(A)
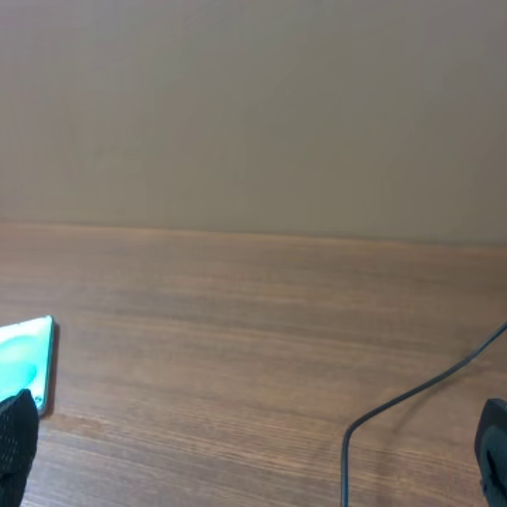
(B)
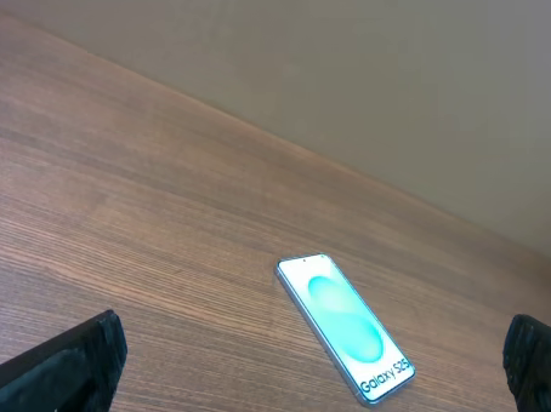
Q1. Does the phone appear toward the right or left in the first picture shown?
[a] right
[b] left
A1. [b]

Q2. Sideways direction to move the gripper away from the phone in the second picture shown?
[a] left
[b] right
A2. [a]

